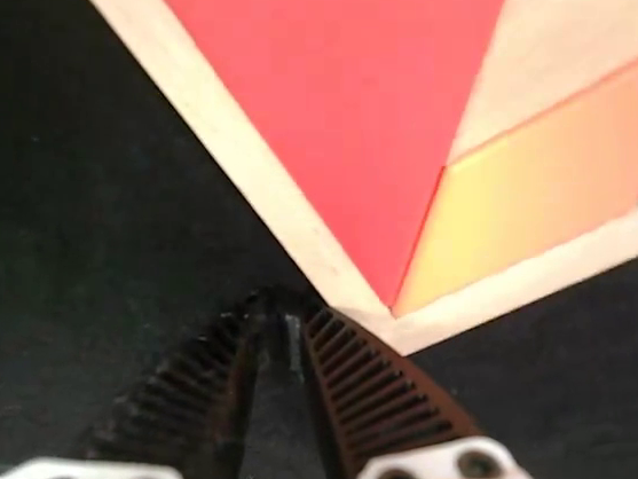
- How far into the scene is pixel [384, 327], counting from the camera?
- 12 centimeters.
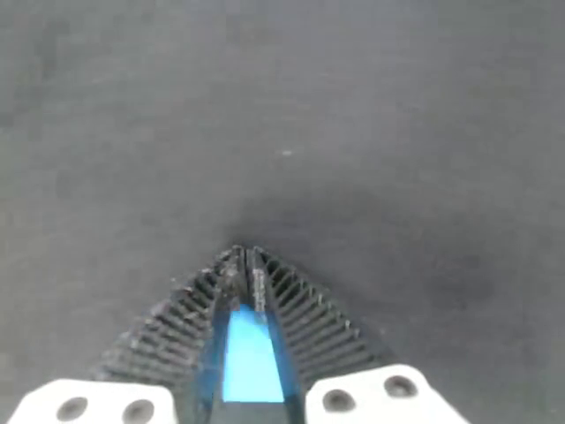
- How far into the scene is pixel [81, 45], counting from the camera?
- 11 centimeters.
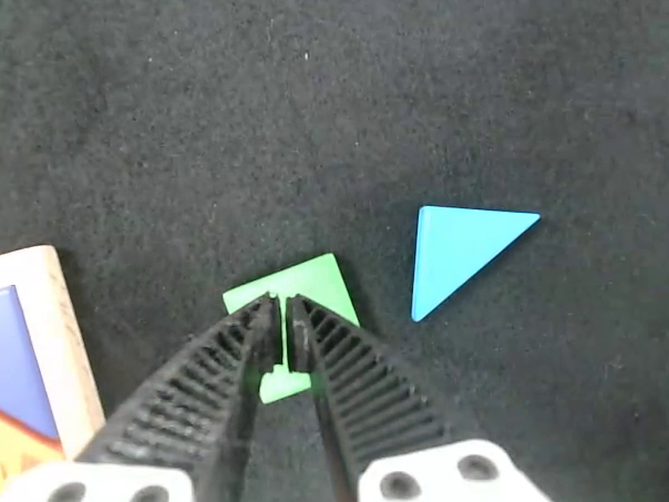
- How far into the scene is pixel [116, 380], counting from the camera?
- 16 centimeters.
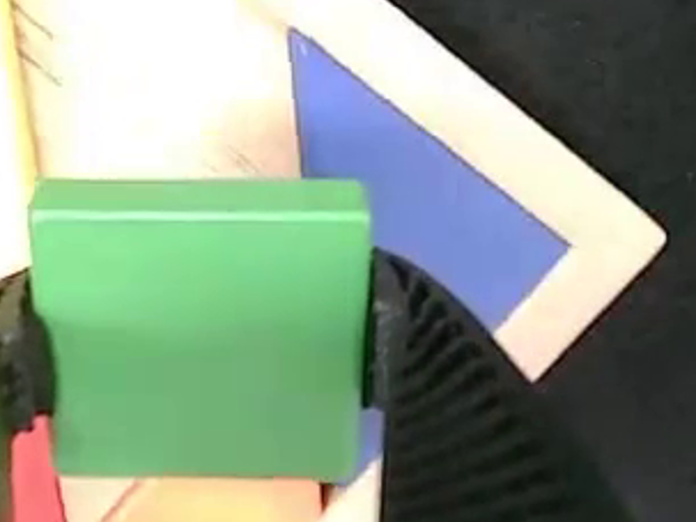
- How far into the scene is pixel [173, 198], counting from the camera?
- 12 centimeters.
